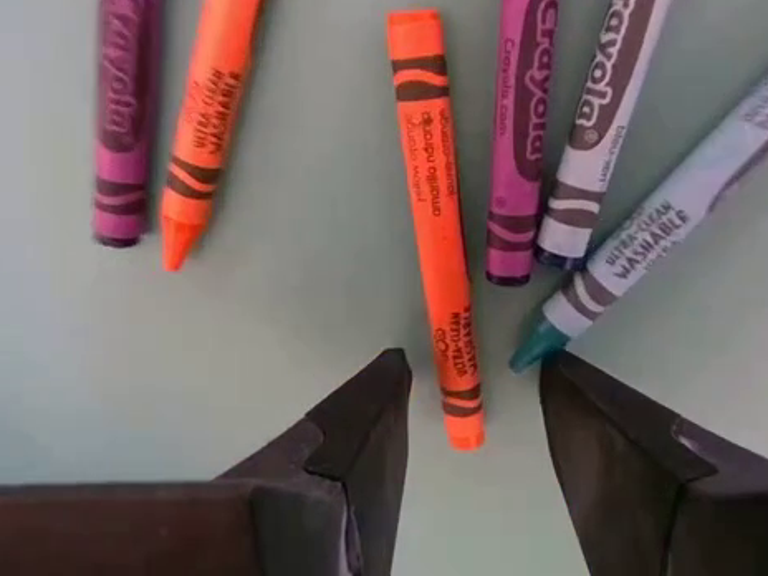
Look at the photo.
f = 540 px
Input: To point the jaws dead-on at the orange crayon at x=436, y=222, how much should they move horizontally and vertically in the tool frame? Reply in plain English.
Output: Relative to where the gripper currently aims, the orange crayon at x=436, y=222 lies 8 mm left and 34 mm up.
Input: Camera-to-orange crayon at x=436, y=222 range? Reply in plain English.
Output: The distance from the camera to the orange crayon at x=436, y=222 is 90 mm.
